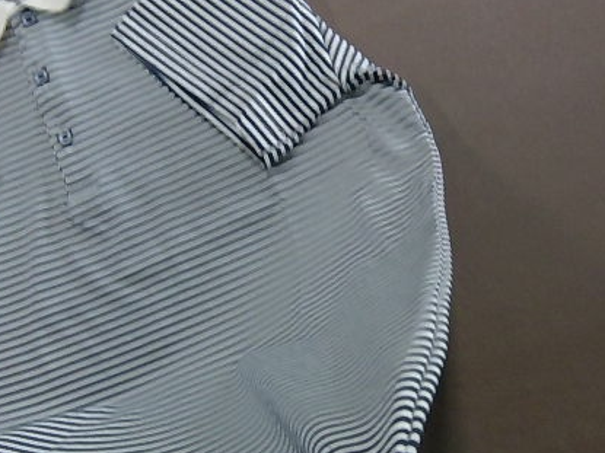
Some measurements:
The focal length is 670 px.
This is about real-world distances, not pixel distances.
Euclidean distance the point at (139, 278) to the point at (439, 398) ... 8.7 inches
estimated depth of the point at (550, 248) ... 16.2 inches
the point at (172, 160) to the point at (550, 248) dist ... 10.4 inches
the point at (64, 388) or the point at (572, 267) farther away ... the point at (64, 388)
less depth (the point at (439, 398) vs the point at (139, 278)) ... the point at (439, 398)
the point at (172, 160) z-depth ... 19.2 inches
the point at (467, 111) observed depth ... 17.4 inches
